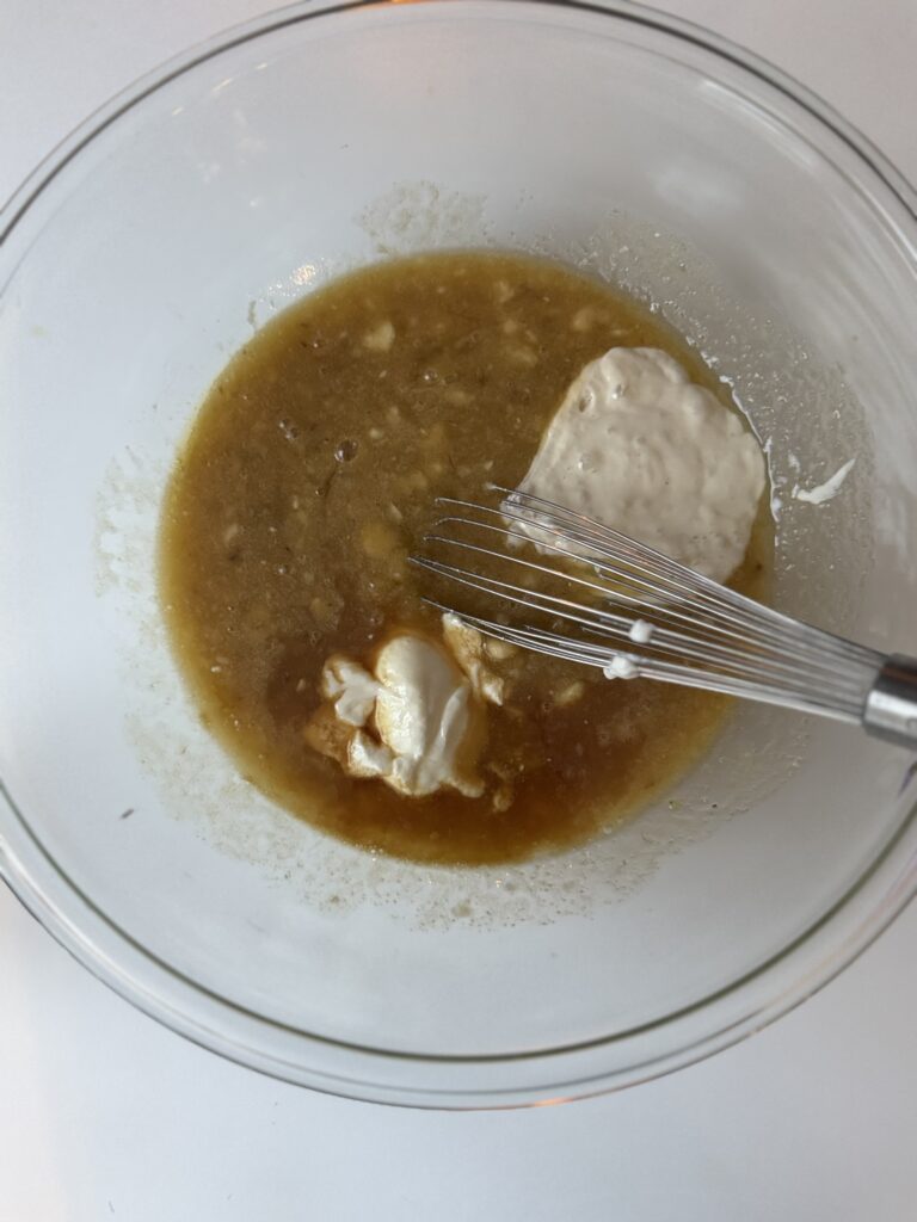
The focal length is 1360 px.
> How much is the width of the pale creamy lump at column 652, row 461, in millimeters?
Somewhere near 56 mm.
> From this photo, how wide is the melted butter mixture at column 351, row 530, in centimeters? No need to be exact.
Best guess: 15 cm.
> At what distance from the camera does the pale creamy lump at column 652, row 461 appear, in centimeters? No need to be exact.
I'd estimate 33 cm.
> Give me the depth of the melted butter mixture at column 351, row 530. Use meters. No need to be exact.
The depth is 0.34 m.
